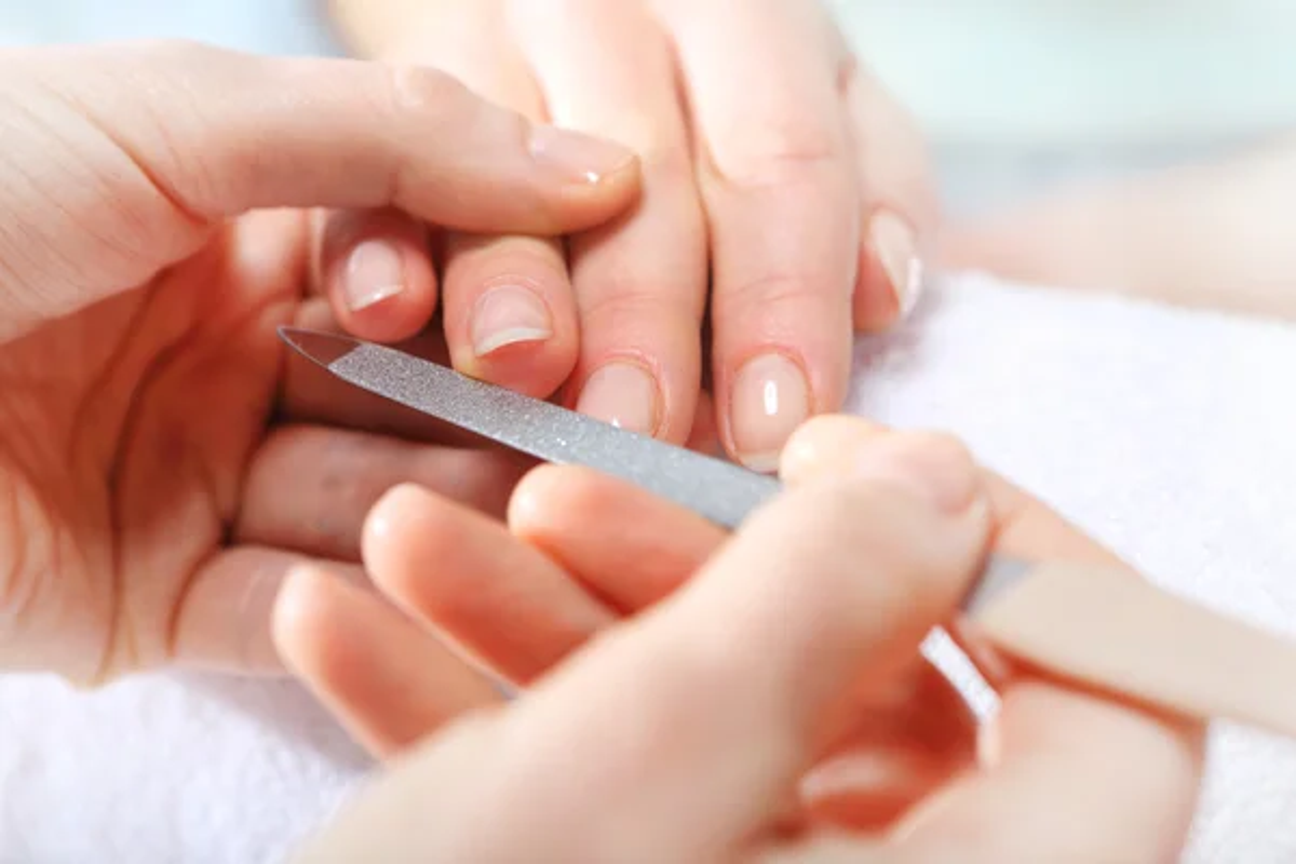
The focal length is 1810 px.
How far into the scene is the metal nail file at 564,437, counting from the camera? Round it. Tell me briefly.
Estimated at 0.22 m.
